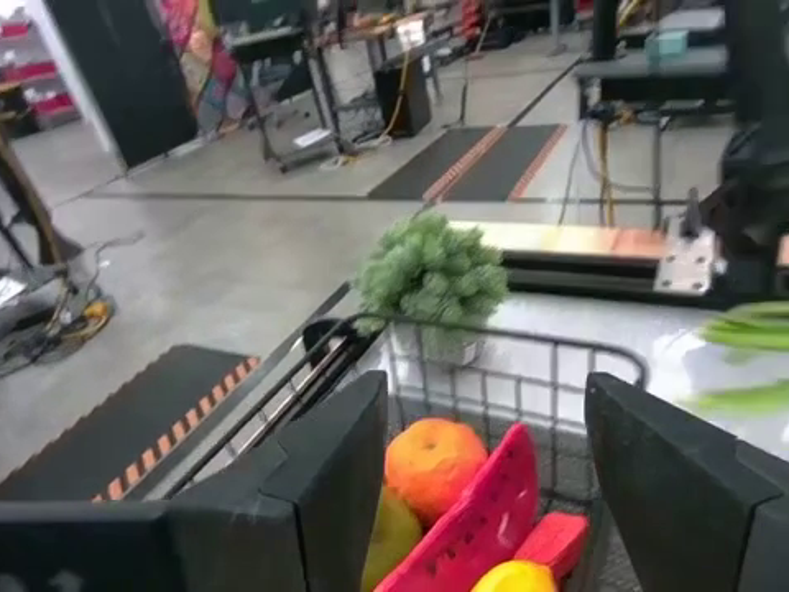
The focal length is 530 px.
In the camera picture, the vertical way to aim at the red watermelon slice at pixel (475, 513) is down.
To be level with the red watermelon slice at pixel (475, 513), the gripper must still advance 15.8 centimetres.
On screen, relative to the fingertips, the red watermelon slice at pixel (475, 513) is lower.
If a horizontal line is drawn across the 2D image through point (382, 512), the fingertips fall above it.
